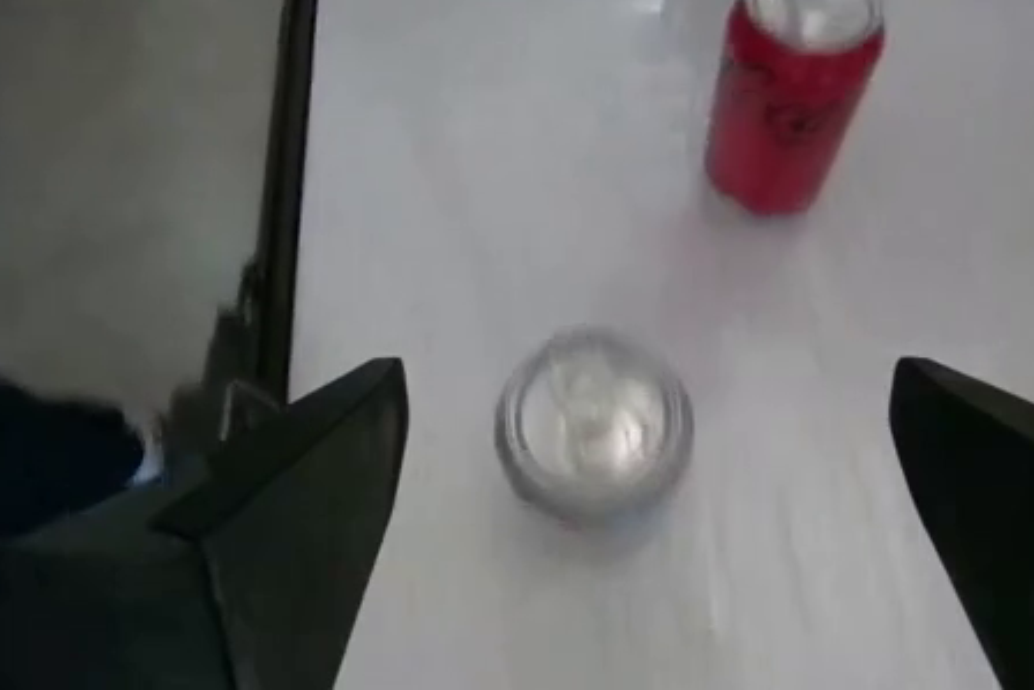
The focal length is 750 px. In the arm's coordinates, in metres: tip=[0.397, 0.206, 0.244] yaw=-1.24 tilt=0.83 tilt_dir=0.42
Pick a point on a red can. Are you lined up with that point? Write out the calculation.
Red can: at (804, 28)
Going straight down, the gripper lands at: (667, 571)
Error right in the image ≈ 0.062 m
Error up in the image ≈ 0.188 m
Image right, in the arm's axes = (cos(yaw), sin(yaw)) = (cos(-1.24), sin(-1.24)) = (0.325, -0.946)
Image up, in the arm's axes = (-sin(yaw), cos(yaw)) = (0.946, 0.325)
Move = error right × image right + error up × image up = 0.062 × (0.325, -0.946) + 0.188 × (0.946, 0.325) = (0.198, 0.002) m
New position = tip + move = (0.397, 0.206) + (0.198, 0.002) = (0.595, 0.208) m
Length of the move = √(0.198² + 0.002²) = 0.198 m
Lined up (within 0.02 m)? 0.198 ≥ 0.02, so no
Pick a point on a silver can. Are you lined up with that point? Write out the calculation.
Silver can: at (594, 421)
Going straight down, the gripper lands at: (667, 571)
Error right in the image ≈ -0.021 m
Error up in the image ≈ 0.034 m
Image right, in the arm's axes = (cos(yaw), sin(yaw)) = (cos(-1.24), sin(-1.24)) = (0.325, -0.946)
Image up, in the arm's axes = (-sin(yaw), cos(yaw)) = (0.946, 0.325)
Move = error right × image right + error up × image up = -0.021 × (0.325, -0.946) + 0.034 × (0.946, 0.325) = (0.025, 0.031) m
New position = tip + move = (0.397, 0.206) + (0.025, 0.031) = (0.422, 0.237) m
Length of the move = √(0.025² + 0.031²) = 0.040 m
Lined up (within 0.02 m)? 0.040 ≥ 0.02, so no
